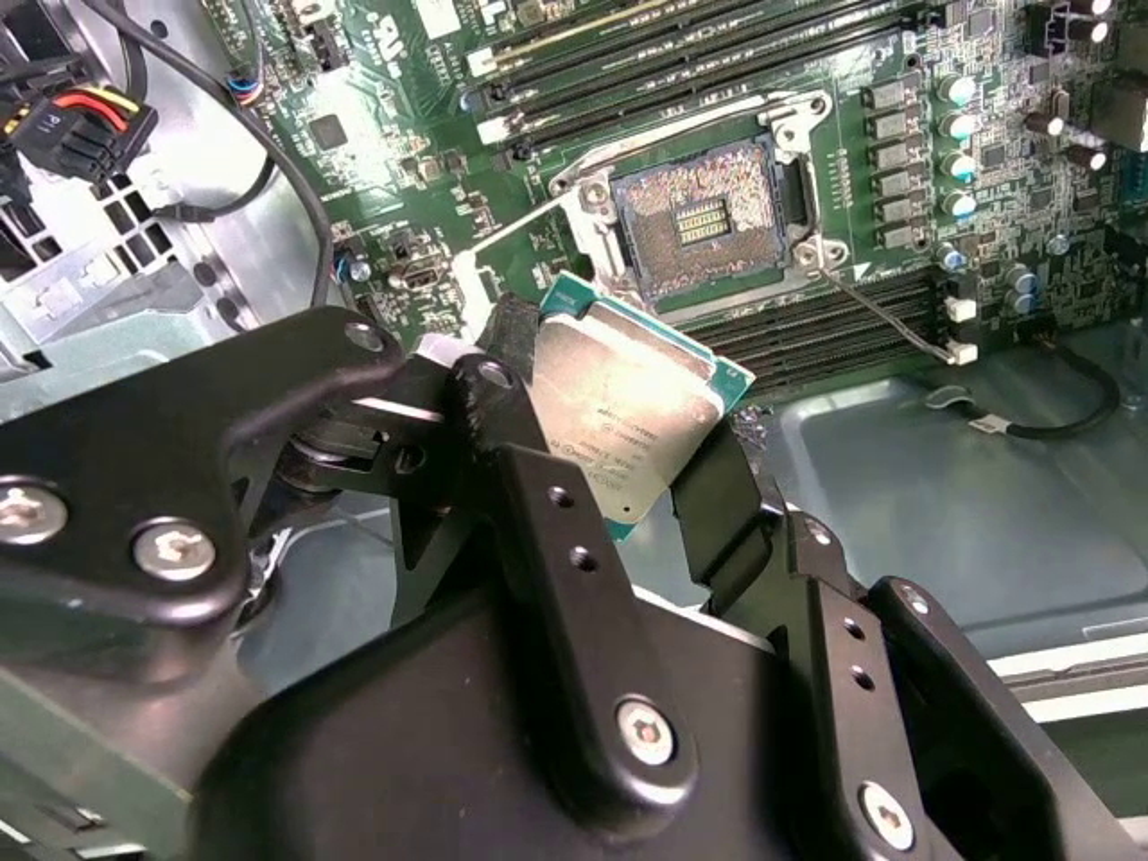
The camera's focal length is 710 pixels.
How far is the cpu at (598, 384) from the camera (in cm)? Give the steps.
Physical span ≈ 4.1 cm
Edges: (536, 334), (689, 456)
Span in pixels = √((689 − 536)² + (456 − 334)²) = 196 px
Distance = focal length × physical span / span in pixels = 710 × 4.1 / 196 = 14.9 cm
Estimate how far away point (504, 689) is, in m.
0.069
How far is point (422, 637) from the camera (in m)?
0.070
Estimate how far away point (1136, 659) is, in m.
0.179
